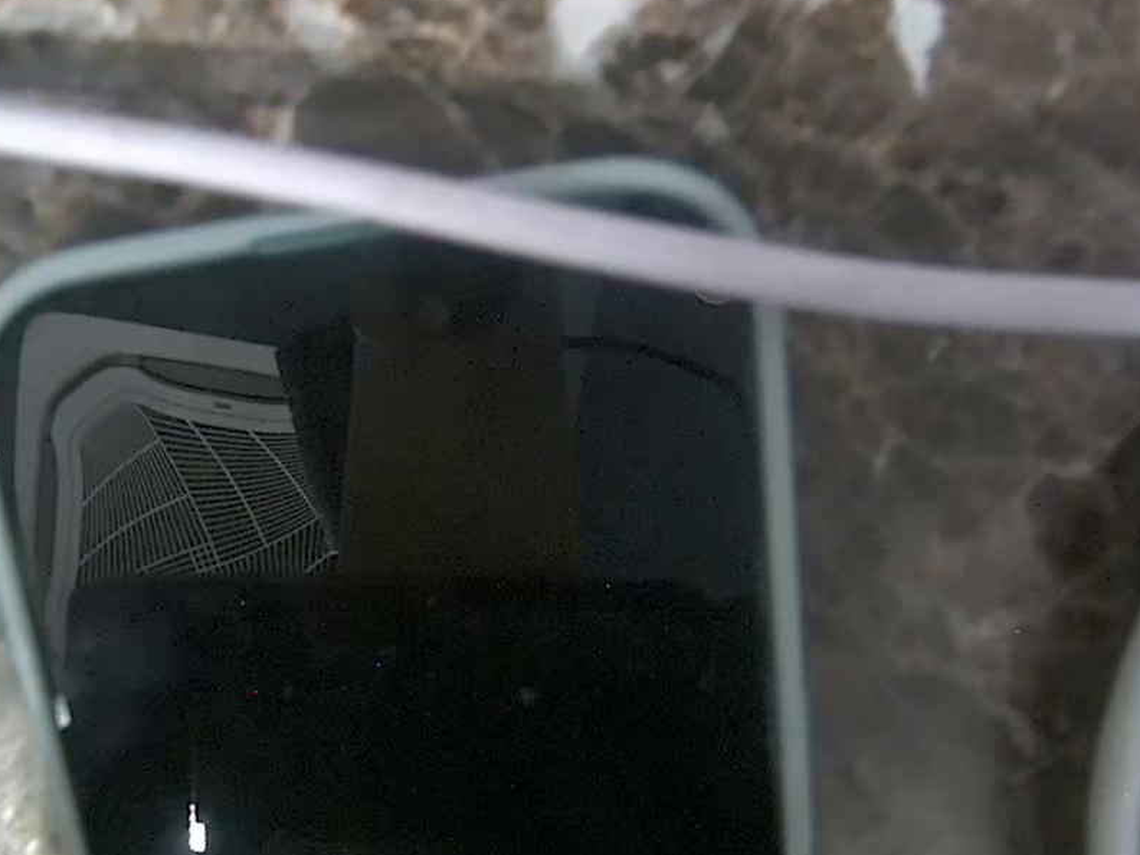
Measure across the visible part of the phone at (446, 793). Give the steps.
True span ≈ 7.9 cm
Opposite edges: (56, 815), (808, 773)
Span in pixels = sqrt((808 - 56)^2 + (815 - 773)^2) = 753 px
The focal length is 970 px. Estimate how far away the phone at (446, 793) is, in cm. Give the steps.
Depth = focal length * true span / span in pixels = 970 * 7.9 / 753 = 10.2 cm
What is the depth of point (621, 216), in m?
0.091
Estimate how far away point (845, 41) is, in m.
0.089
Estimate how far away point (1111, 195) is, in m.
0.092
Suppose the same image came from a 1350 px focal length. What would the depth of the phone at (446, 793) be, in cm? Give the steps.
Depth = focal length * true span / span in pixels = 1350 * 7.9 / 753 = 14.2 cm
